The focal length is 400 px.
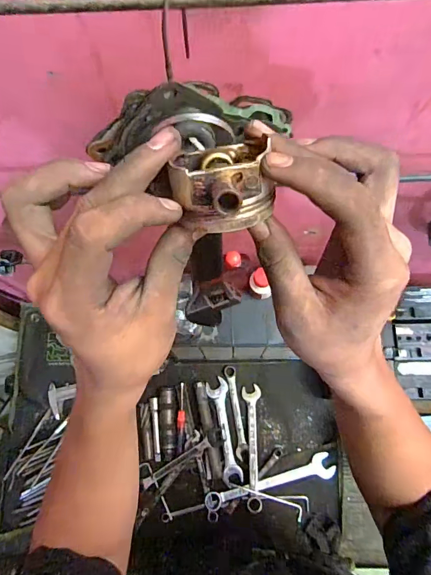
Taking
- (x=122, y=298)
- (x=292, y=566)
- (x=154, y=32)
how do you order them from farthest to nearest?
(x=292, y=566) → (x=154, y=32) → (x=122, y=298)

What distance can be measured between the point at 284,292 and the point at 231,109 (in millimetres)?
147

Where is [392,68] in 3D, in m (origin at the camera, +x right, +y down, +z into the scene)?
(0.132, -0.164, 0.299)

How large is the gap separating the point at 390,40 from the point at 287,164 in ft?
0.584

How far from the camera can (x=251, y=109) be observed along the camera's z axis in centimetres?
28.8

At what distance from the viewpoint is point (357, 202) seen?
177 mm

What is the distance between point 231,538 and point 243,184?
71.2 cm

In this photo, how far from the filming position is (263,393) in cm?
78.7

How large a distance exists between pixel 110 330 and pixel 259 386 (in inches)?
24.66

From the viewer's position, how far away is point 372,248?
187 mm

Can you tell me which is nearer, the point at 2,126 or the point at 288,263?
the point at 288,263

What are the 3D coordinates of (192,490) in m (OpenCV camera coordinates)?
(-0.044, 0.375, 0.730)

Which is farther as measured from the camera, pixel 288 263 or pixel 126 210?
pixel 288 263

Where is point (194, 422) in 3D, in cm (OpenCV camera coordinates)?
(-4.2, 26.2, 76.8)

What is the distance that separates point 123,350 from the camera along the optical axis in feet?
0.707

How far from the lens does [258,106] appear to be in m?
0.287

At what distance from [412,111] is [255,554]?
2.347ft

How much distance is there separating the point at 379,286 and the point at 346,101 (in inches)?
7.97

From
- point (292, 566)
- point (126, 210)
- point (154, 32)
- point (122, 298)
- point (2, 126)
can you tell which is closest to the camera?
point (126, 210)

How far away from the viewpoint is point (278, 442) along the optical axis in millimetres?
764

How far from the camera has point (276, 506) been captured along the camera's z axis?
715mm

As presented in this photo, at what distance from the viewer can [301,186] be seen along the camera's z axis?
0.587 feet

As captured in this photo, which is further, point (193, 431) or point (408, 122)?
point (193, 431)
